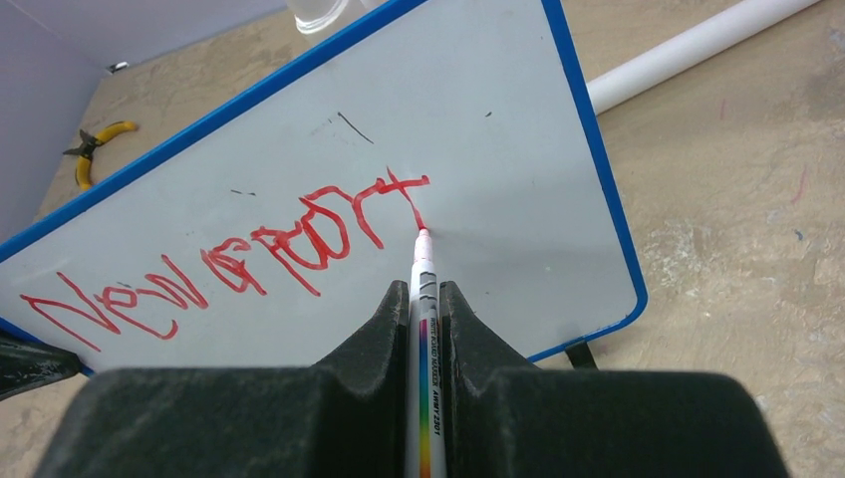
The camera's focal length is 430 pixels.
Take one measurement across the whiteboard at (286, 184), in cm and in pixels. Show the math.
Actual size ≈ 22.2 cm
Edges: (91, 190), (611, 175)
Size in pixels = √((611 - 91)² + (190 - 175)²) = 520 px
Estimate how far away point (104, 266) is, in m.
0.20
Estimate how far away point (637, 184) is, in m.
0.31
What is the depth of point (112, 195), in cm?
18.0
